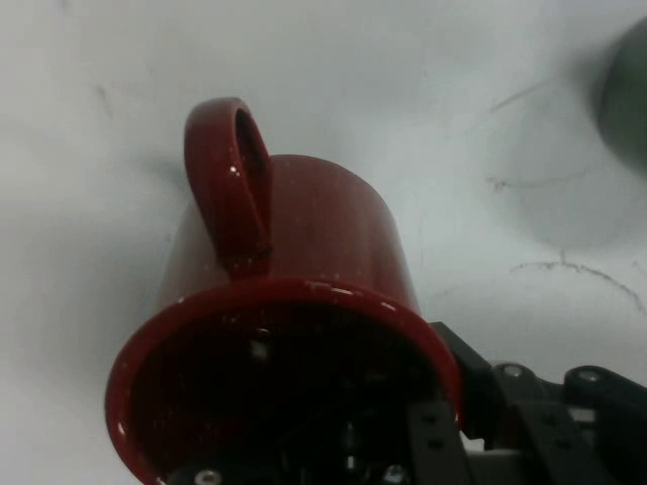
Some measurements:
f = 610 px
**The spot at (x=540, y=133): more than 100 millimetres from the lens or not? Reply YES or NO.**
YES.

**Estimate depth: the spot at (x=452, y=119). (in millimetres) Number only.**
279

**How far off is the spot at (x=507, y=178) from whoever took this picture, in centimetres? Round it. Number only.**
28

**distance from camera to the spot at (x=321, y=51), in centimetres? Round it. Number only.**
27

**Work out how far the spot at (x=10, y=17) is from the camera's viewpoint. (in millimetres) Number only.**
282

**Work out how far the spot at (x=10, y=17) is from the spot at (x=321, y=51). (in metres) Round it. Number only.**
0.14

